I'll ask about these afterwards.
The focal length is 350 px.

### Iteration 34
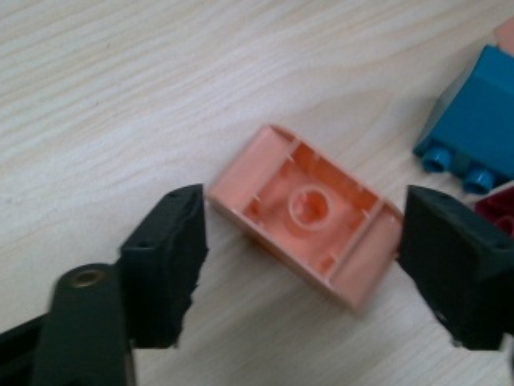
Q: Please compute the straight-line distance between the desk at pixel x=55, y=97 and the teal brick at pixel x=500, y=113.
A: 161 mm
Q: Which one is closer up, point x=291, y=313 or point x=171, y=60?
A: Point x=291, y=313
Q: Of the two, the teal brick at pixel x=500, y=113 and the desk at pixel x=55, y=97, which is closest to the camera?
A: The teal brick

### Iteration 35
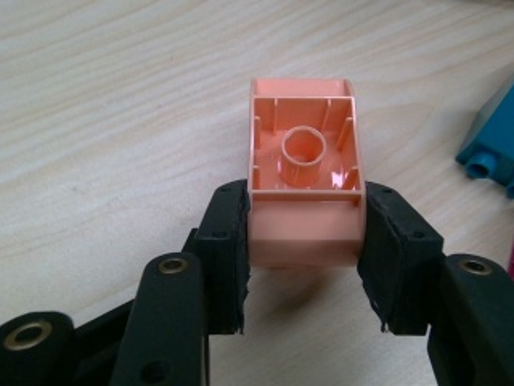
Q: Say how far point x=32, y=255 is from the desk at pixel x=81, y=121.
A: 57 mm
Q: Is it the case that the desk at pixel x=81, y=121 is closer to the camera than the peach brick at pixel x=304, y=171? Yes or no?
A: No
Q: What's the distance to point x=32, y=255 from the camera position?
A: 128 mm
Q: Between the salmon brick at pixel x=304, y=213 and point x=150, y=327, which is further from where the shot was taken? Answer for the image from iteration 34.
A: The salmon brick at pixel x=304, y=213
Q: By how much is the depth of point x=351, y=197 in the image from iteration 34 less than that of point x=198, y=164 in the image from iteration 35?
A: 21 mm
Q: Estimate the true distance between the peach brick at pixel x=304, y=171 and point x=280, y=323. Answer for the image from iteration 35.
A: 53 mm
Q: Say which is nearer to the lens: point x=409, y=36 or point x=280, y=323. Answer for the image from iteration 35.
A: Point x=280, y=323
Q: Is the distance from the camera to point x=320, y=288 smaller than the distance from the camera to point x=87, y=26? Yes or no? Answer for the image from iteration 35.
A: Yes
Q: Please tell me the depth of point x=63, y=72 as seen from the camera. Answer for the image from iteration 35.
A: 160 mm
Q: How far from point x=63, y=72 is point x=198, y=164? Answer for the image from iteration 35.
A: 80 mm
